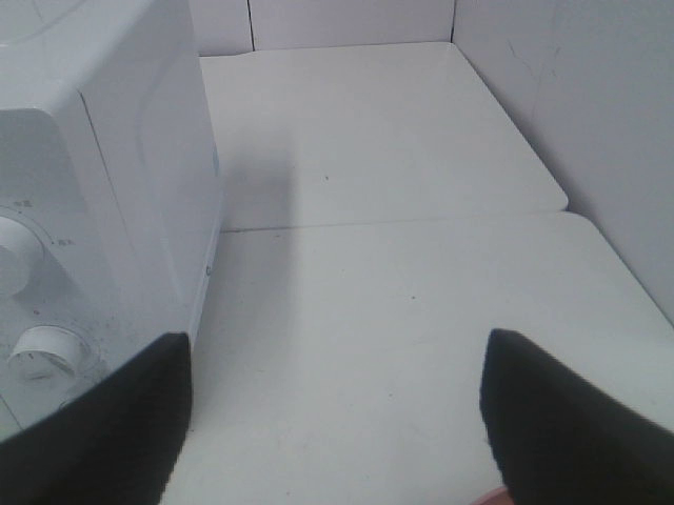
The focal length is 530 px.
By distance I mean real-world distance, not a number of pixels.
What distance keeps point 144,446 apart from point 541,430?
6.9 centimetres

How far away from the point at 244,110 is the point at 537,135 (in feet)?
1.428

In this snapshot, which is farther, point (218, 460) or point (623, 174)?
point (623, 174)

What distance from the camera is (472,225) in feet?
1.880

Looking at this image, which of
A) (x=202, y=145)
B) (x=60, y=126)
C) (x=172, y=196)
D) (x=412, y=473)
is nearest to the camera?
(x=60, y=126)

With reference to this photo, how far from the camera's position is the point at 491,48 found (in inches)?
32.71

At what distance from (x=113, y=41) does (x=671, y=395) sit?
44.7 centimetres

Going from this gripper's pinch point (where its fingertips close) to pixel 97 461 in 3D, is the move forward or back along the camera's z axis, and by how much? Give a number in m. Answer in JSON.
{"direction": "back", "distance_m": 0.046}

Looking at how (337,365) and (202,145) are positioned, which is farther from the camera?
(202,145)

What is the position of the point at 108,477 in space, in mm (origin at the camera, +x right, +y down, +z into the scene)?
(-33, 36, 78)

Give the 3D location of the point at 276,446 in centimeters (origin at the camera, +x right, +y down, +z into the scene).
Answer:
(-4.2, 15.0, 36.9)

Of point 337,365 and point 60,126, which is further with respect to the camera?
point 337,365

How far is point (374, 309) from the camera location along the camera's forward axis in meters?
0.474

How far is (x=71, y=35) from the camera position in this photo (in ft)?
0.956

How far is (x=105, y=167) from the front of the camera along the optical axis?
0.883 feet

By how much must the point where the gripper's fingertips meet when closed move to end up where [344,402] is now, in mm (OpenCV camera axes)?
(6, 97, 275)

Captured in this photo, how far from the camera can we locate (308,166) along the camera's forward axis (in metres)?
0.686

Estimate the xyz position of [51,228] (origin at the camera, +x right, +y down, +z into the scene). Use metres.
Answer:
(-0.136, -0.002, 0.254)

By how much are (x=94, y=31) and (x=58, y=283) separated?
0.141 meters

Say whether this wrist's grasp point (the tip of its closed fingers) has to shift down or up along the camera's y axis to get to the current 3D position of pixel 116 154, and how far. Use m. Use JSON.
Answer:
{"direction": "up", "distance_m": 0.073}

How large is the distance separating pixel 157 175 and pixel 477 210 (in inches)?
14.56

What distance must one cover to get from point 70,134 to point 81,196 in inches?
1.14

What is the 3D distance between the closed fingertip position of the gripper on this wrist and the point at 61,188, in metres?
0.182

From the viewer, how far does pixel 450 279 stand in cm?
50.5

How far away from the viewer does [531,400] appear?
0.096 meters

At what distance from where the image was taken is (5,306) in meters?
0.281

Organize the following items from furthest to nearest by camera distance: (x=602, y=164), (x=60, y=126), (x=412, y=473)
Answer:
(x=602, y=164), (x=412, y=473), (x=60, y=126)
